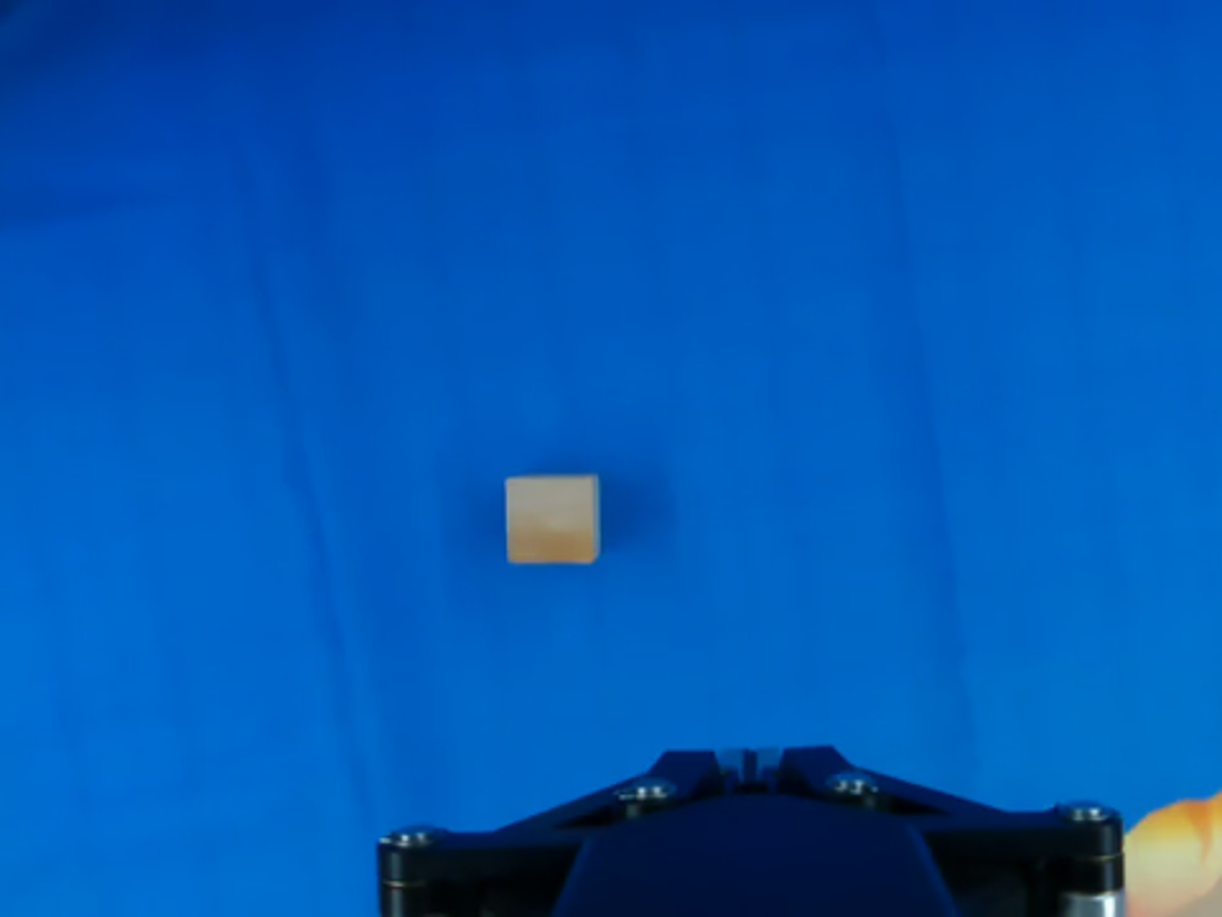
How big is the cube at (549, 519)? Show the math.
Physical size ≈ 3.3 cm
Endpoints: (507, 519), (599, 519)
Size in pixels = 599 - 507 = 92 px
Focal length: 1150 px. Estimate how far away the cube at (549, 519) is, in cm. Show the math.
Distance from the camera = focal length × physical size / size in pixels = 1150 × 3.3 / 92 = 41.2 cm
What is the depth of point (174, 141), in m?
0.425
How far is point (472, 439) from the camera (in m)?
0.437
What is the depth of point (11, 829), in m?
0.439
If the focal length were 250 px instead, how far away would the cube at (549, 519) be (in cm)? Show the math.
Distance from the camera = focal length × physical size / size in pixels = 250 × 3.3 / 92 = 9.0 cm
